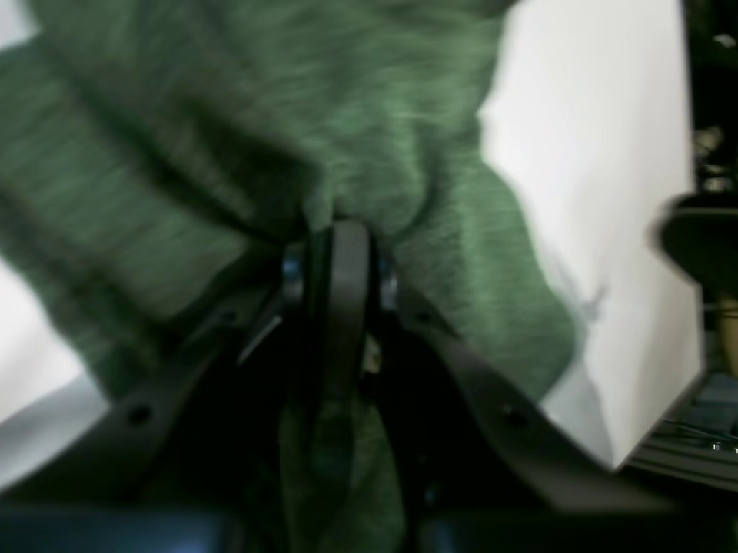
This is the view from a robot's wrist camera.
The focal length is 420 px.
In this photo, of point (9, 133) and point (602, 407), the more distant one is point (602, 407).
Measured from the camera, point (68, 374) is 4 inches away.
Point (162, 79) lies at a distance from point (92, 165) of about 1 inch.
Point (9, 133) and point (602, 407) are 15 inches apart.
As the crow flies, point (164, 163) to point (68, 374) is 2 inches.
The range from the camera to point (162, 79) is 4 inches.
Along the camera's viewing axis, point (11, 229) is 4 inches out.
